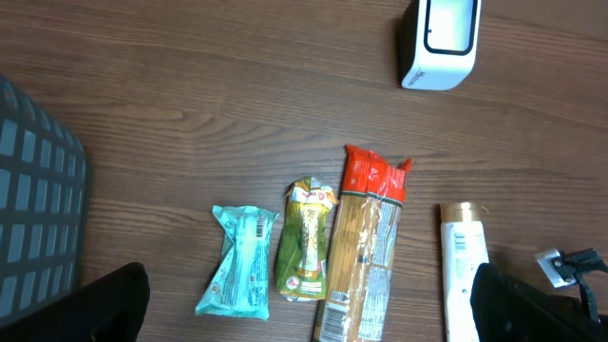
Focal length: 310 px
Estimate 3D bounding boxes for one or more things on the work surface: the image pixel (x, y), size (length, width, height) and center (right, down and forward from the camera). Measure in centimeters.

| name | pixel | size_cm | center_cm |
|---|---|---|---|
| light blue packet | [238, 288] | [12.2, 7.6, 3.6] | [-7.6, 10.4, 36.2] |
| green snack wrapper | [300, 267] | [13.9, 5.7, 5.6] | [0.1, 8.0, 37.0] |

